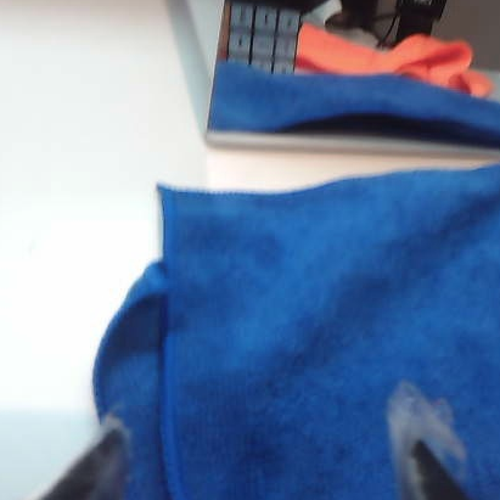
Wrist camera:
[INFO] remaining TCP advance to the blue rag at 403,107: 8.8 inches.
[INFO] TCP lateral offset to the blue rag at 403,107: Right: 2.1 inches.
